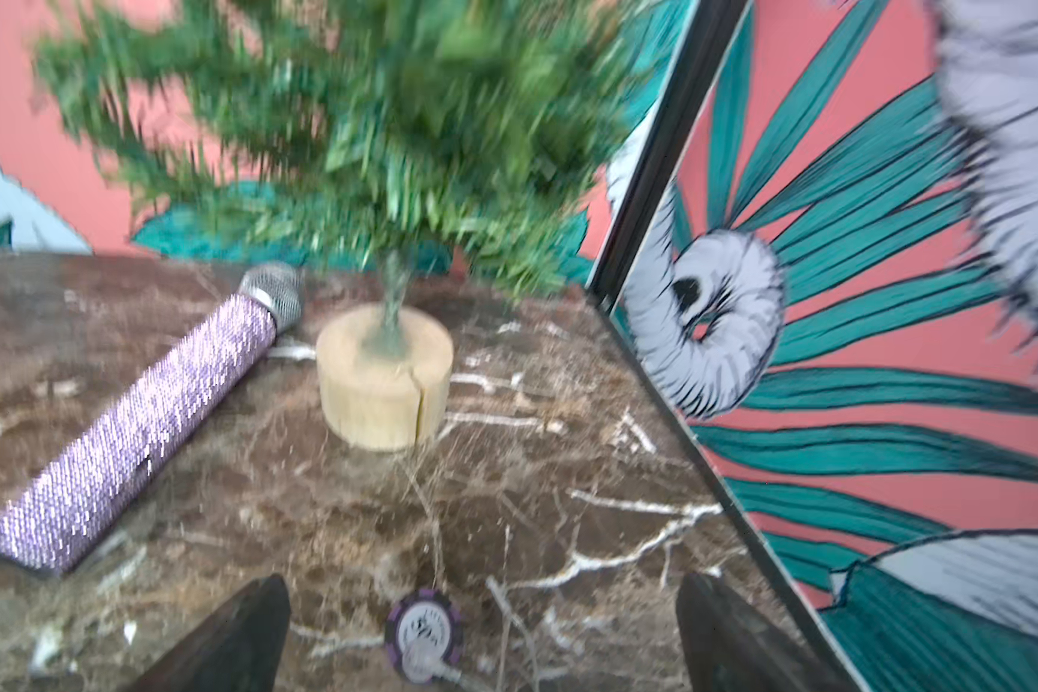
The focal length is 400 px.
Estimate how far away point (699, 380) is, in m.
0.413
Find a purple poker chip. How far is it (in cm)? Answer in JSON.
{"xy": [423, 629], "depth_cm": 20.8}
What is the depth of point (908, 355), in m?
0.249
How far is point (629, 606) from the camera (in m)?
0.236
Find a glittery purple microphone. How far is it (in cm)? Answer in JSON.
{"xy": [136, 423], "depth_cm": 22.6}
